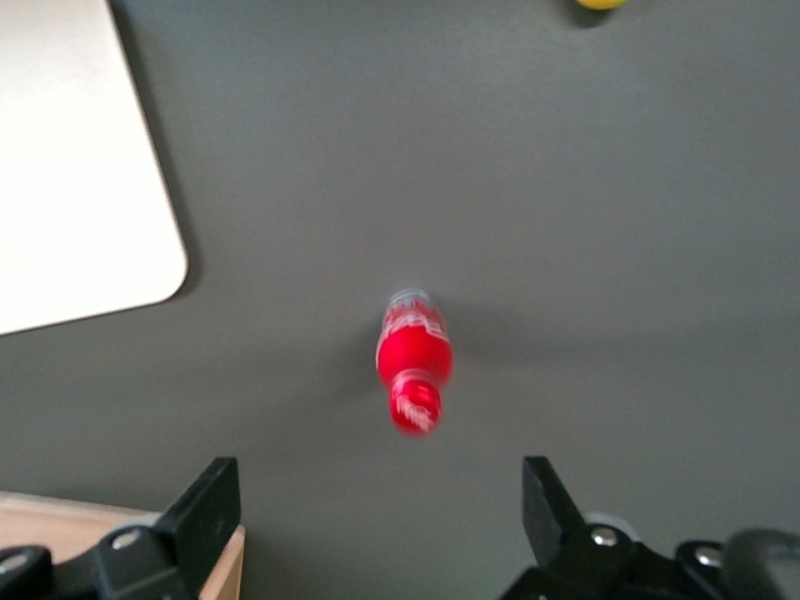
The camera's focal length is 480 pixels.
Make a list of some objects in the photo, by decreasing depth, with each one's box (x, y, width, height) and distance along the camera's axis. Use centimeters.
1. light wooden box: [0, 492, 245, 108]; 43.8 cm
2. white board: [0, 0, 188, 335]; 39.4 cm
3. red bottle: [376, 290, 76, 145]; 28.1 cm

